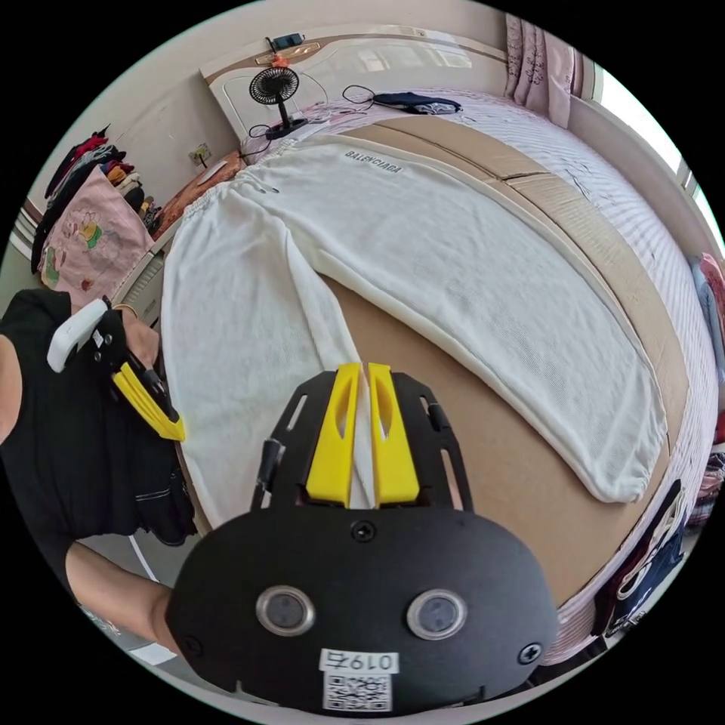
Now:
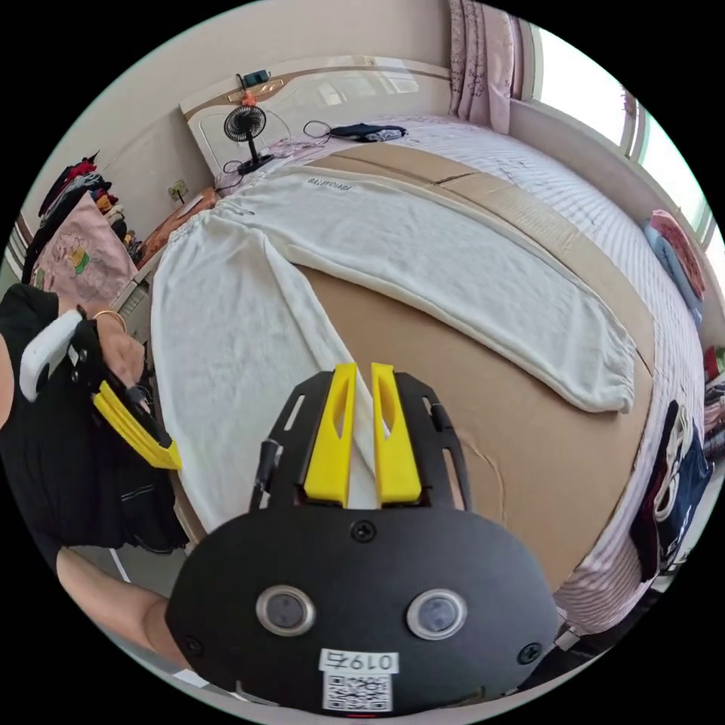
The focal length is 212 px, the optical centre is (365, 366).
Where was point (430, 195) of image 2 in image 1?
[497, 195]
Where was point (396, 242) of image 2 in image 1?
[457, 262]
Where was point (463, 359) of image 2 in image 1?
[508, 442]
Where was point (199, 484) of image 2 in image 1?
[216, 512]
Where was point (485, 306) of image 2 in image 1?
[546, 377]
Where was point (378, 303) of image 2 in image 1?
[426, 354]
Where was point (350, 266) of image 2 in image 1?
[395, 293]
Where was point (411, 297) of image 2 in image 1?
[467, 357]
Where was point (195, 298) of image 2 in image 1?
[206, 299]
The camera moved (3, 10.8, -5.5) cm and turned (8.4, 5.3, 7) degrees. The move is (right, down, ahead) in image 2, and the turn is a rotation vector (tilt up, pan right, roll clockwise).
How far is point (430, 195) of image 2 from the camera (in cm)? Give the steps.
Match in image 1: (497, 195)
Lens distortion: too large to triangulate
Depth ≈ 39.8 cm
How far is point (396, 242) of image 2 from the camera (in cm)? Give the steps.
Match in image 1: (457, 262)
Lens distortion: too large to triangulate
Depth ≈ 34.6 cm
